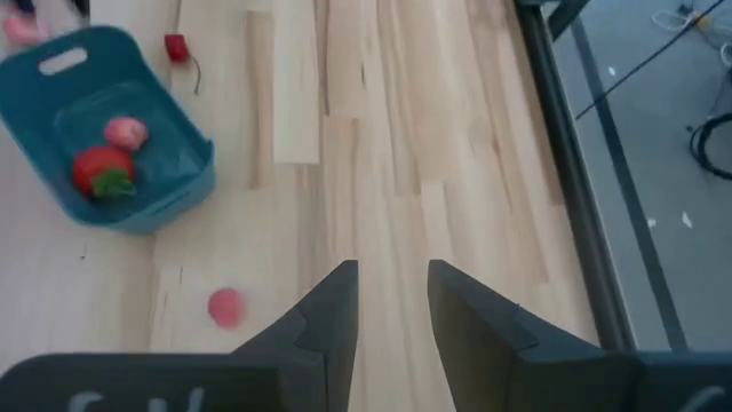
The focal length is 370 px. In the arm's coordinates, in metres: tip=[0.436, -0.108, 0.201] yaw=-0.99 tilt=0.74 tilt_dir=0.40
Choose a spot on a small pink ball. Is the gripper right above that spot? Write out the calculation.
Small pink ball: at (126, 131)
Spot straight below the gripper: (335, 321)
Offset right in the picture ~ -0.178 m
Offset up in the picture ~ 0.143 m
Picture right, in the arm's axes = (cos(yaw), sin(yaw)) = (cos(-0.99), sin(-0.99)) = (0.549, -0.836)
Picture up, in the arm's axes = (-sin(yaw), cos(yaw)) = (0.836, 0.549)
Move = offset right * picture right + offset up * picture up = -0.178 * (0.549, -0.836) + 0.143 * (0.836, 0.549) = (0.022, 0.227) m
Target = tip + move = (0.436, -0.108) + (0.022, 0.227) = (0.458, 0.119) m
Distance to move = sqrt(0.022**2 + 0.227**2) = 0.228 m
Lined up (within 0.02 m)? 0.228 >= 0.02, so no
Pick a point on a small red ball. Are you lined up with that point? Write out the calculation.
Small red ball: at (224, 301)
Spot straight below the gripper: (335, 321)
Offset right in the picture ~ -0.085 m
Offset up in the picture ~ 0.010 m
Picture right, in the arm's axes = (cos(yaw), sin(yaw)) = (cos(-0.99), sin(-0.99)) = (0.549, -0.836)
Picture up, in the arm's axes = (-sin(yaw), cos(yaw)) = (0.836, 0.549)
Move = offset right * picture right + offset up * picture up = -0.085 * (0.549, -0.836) + 0.010 * (0.836, 0.549) = (-0.038, 0.077) m
Target = tip + move = (0.436, -0.108) + (-0.038, 0.077) = (0.398, -0.031) m
Distance to move = sqrt((-0.038)**2 + 0.077**2) = 0.086 m
Lined up (within 0.02 m)? 0.086 >= 0.02, so no
